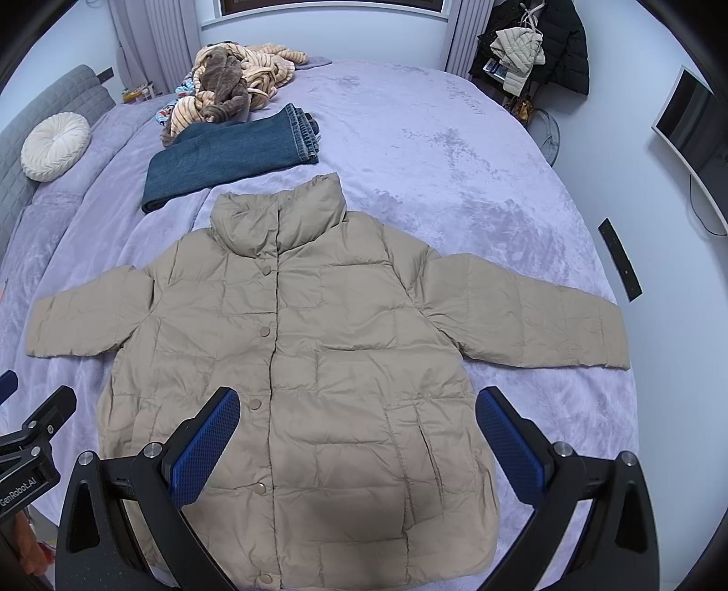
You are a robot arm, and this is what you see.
What's the distance to the spot at pixel x=157, y=172 from the camera position?
(1) 24.0 centimetres (2) 50.4 centimetres (3) 222.6 centimetres (4) 106.0 centimetres
2
Measure the spot at pixel x=570, y=391 to the spot at pixel x=515, y=514, straight line.
(1) 21.1 centimetres (2) 59.6 centimetres (3) 35.4 centimetres
1
The spot at pixel x=558, y=287 and the spot at pixel x=472, y=537: distance?
(1) 13.9 centimetres (2) 24.5 centimetres (3) 42.9 centimetres
3
Depth to the spot at pixel x=515, y=514, please.
(1) 16.8 centimetres (2) 25.7 centimetres (3) 11.0 centimetres (4) 7.2 centimetres
2
Is the spot at pixel x=356, y=143 at less than 42 centimetres from the camera?
(1) Yes (2) No
2
